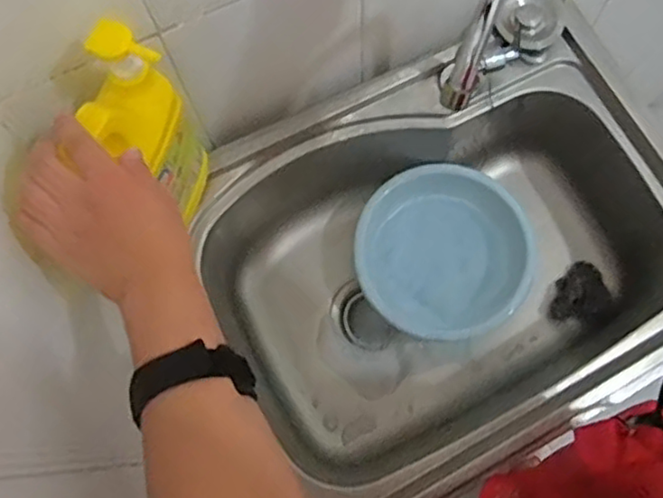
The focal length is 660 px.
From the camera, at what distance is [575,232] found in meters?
0.869

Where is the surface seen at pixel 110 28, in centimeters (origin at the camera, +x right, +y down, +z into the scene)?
(-16.3, -16.4, 49.4)

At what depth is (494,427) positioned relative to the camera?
2.254 feet

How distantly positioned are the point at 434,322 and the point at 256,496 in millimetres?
545

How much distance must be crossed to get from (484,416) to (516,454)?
0.511ft

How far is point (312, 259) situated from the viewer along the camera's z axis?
0.886 m

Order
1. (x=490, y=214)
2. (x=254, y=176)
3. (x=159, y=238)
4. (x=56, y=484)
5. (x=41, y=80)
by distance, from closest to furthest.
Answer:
(x=56, y=484), (x=159, y=238), (x=41, y=80), (x=254, y=176), (x=490, y=214)

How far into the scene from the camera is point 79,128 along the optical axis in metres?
0.478

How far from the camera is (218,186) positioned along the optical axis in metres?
0.737

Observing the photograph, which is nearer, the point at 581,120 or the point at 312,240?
the point at 581,120

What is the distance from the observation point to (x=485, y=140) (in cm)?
83.9

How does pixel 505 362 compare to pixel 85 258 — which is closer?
pixel 85 258

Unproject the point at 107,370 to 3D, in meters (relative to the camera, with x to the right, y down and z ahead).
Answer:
(-0.168, 0.091, 0.514)

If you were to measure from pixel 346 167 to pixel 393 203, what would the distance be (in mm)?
92

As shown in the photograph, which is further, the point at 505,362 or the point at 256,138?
the point at 505,362

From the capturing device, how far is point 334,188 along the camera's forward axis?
2.953ft

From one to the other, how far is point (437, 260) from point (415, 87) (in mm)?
232

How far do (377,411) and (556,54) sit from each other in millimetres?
497

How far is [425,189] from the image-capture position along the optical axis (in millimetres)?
848

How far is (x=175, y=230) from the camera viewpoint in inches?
18.31

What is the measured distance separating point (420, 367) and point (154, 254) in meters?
0.494

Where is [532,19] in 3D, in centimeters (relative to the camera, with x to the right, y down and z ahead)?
(24.1, -27.6, 76.7)

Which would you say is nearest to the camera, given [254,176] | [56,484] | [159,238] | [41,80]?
[56,484]
